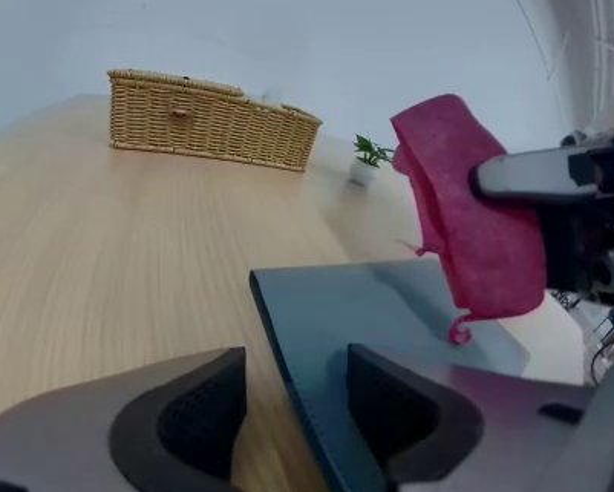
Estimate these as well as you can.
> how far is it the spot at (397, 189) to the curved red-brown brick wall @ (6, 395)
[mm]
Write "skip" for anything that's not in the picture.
skip
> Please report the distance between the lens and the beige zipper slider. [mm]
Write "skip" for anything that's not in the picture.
skip
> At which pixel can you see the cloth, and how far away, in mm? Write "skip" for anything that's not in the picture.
(467, 207), 126 mm
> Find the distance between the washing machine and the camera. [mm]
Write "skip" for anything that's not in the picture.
skip
